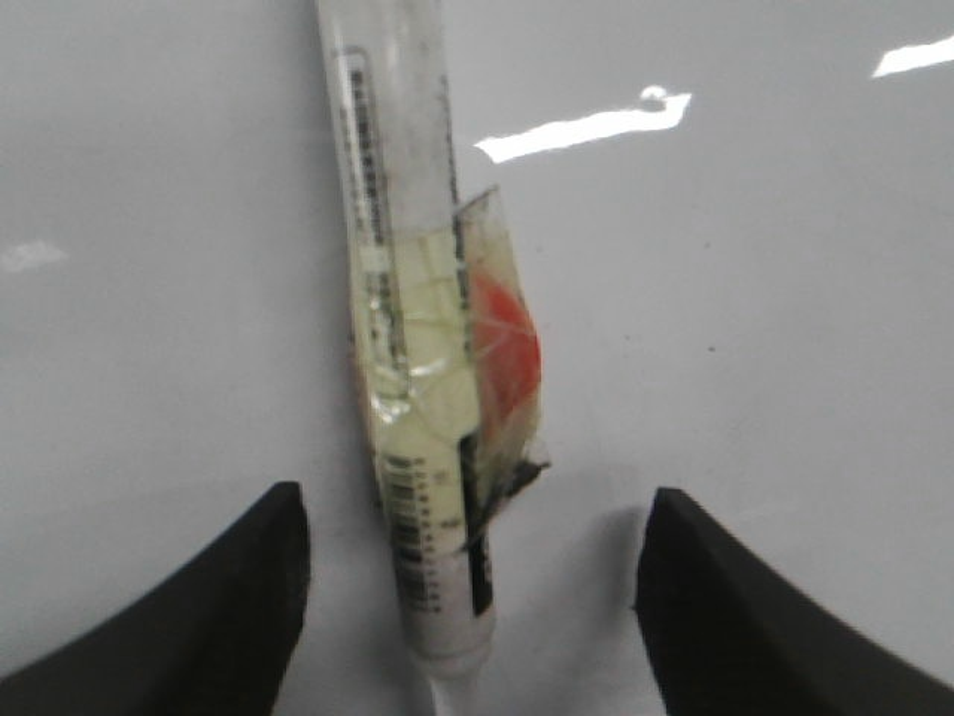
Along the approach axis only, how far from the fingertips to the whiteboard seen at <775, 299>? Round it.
2 centimetres

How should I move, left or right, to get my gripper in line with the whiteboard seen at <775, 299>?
Right

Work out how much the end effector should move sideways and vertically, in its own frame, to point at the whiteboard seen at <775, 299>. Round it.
Right 5 centimetres, then up 3 centimetres

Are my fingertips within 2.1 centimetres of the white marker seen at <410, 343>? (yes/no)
No

